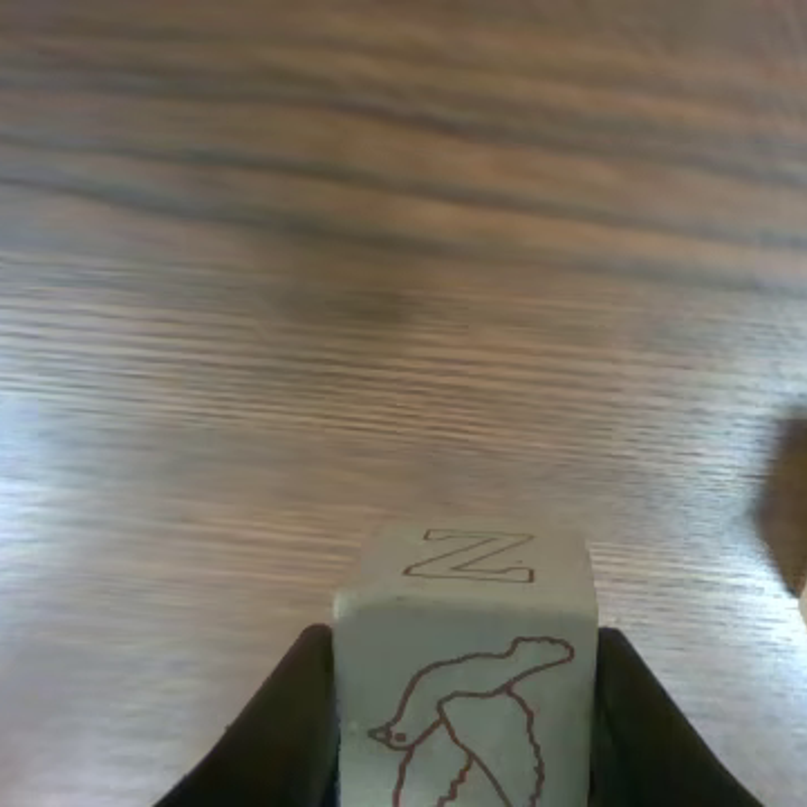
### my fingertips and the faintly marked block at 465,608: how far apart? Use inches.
~0.7 inches

